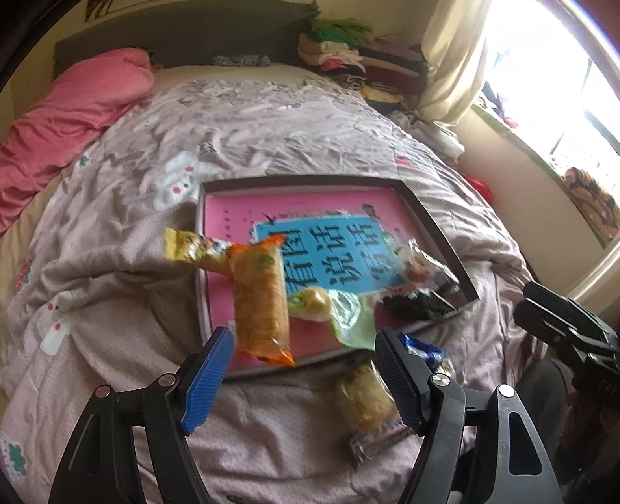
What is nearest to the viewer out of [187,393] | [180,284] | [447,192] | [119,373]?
[187,393]

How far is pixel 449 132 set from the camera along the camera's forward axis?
1215mm

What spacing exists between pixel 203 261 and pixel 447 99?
6.061ft

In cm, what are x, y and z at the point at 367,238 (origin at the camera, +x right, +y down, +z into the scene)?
(7.3, -1.7, 30.5)

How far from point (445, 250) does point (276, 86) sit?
2.662 feet

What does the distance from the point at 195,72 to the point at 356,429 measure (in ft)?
5.290

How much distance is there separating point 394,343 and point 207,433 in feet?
0.510

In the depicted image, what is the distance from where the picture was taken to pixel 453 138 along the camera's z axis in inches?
47.80

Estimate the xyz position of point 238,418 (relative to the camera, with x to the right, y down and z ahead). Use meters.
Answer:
(-0.055, 0.127, 0.149)

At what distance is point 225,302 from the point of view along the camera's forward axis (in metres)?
0.215

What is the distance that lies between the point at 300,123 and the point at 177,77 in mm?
974

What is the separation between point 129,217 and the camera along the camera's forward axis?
0.240 metres

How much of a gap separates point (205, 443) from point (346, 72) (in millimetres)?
1816

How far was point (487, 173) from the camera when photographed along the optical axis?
1.348m

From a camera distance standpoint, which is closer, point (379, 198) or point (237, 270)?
point (237, 270)

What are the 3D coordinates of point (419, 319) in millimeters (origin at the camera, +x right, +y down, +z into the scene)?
(106, 63, 211)

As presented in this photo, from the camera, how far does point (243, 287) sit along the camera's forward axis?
7.19 inches

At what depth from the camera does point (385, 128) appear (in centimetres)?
67.4

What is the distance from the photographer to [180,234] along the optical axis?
19.0 centimetres

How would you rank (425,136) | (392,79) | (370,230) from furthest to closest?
1. (392,79)
2. (425,136)
3. (370,230)

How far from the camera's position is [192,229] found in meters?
0.256
